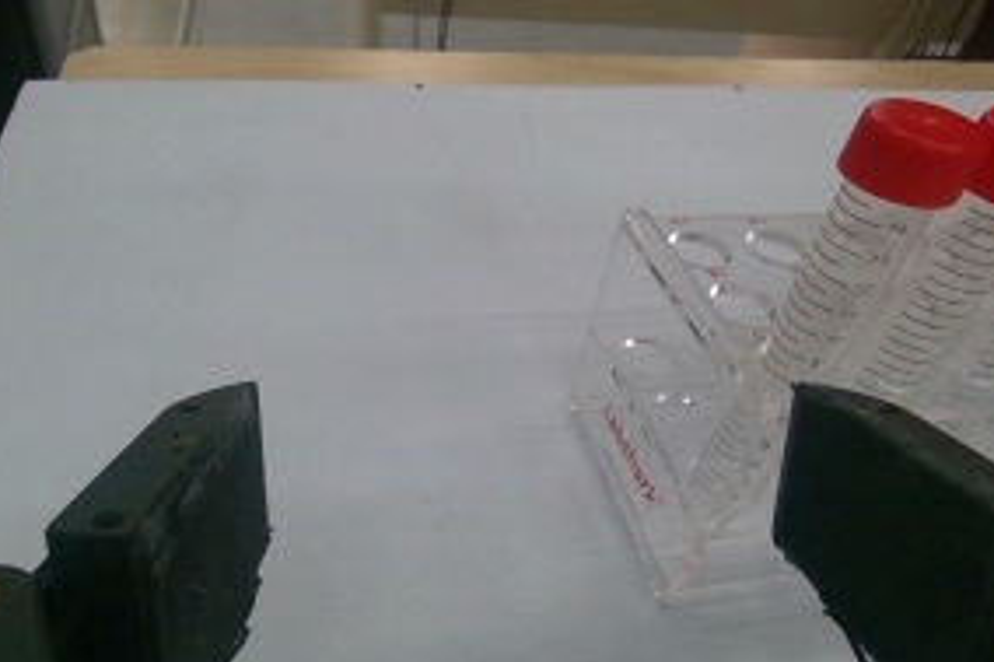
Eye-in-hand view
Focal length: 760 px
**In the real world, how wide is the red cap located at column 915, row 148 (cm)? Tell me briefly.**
Around 2.0 centimeters across.

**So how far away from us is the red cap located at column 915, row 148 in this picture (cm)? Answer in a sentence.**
Its depth is about 12.5 centimeters.

